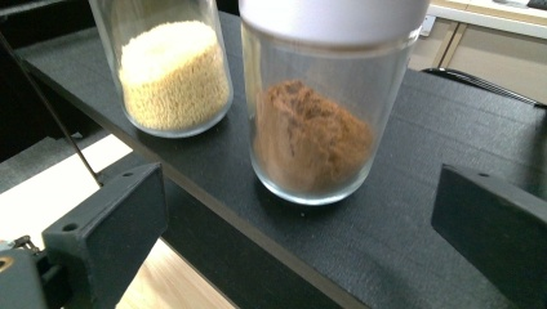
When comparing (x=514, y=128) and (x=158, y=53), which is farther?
(x=514, y=128)

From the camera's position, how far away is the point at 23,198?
1.831 feet

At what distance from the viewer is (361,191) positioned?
0.518 ft

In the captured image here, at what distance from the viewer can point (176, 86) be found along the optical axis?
6.44 inches

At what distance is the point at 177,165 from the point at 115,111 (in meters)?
0.08

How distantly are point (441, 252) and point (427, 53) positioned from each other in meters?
1.54

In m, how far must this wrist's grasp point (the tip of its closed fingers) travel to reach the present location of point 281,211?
0.04

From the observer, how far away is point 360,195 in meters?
0.16

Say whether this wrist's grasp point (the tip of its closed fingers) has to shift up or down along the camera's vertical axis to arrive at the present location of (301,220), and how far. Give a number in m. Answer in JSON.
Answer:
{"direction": "down", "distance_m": 0.026}

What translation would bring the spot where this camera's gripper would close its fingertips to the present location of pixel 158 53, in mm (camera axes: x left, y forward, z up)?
(72, 41, 65)

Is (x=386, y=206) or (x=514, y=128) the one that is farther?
(x=514, y=128)

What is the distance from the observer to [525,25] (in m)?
1.13

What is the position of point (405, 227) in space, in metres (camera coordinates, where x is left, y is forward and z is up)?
(-0.068, 0.142, -0.037)

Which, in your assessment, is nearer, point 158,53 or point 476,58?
point 158,53

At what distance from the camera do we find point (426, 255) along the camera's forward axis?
132mm

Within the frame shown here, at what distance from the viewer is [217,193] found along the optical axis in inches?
6.10

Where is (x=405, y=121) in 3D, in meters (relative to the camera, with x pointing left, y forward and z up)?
(-0.097, 0.203, 0.024)

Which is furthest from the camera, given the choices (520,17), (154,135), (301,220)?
(520,17)

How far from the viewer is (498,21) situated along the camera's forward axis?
3.831ft

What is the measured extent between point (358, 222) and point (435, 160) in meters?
0.07

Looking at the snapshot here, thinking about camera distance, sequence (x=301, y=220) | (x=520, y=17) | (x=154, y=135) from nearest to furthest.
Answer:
(x=301, y=220), (x=154, y=135), (x=520, y=17)

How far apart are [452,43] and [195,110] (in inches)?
60.01

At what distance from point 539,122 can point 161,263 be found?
49.0 centimetres

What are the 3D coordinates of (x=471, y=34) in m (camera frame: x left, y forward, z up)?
(-0.901, 1.255, 0.549)

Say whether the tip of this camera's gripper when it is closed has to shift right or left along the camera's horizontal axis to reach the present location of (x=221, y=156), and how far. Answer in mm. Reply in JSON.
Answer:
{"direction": "left", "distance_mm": 41}

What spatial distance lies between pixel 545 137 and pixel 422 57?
142.6cm

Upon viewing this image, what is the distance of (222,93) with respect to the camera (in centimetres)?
18.7
